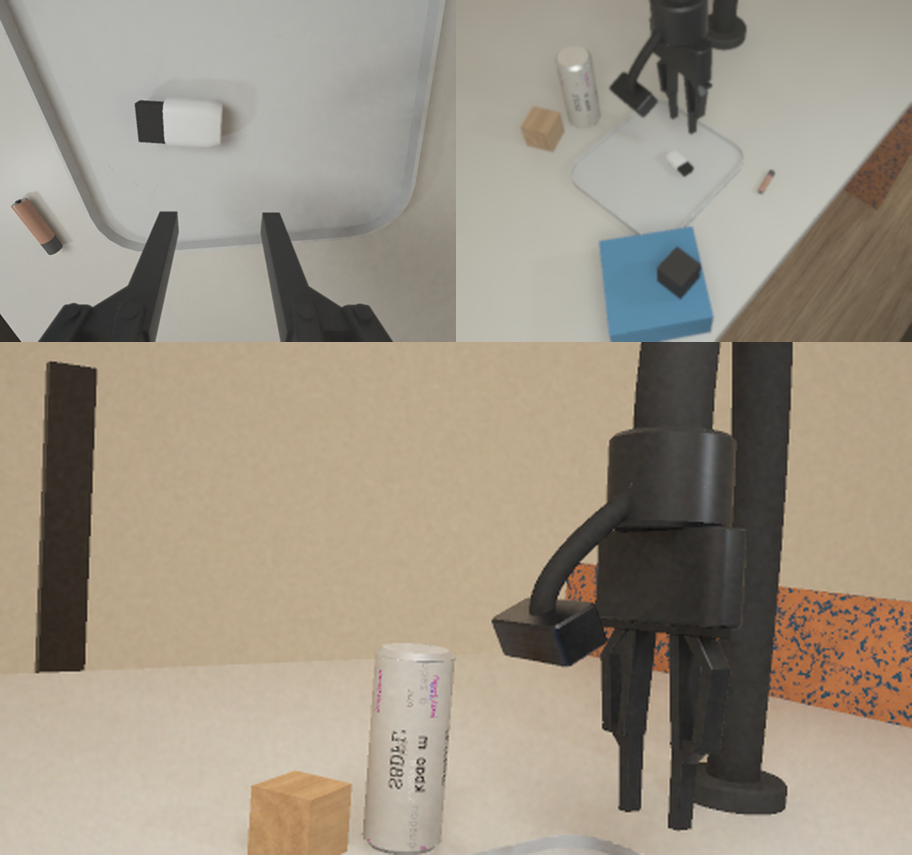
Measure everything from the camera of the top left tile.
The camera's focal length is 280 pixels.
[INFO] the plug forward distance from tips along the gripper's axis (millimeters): 42
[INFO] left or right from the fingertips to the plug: left
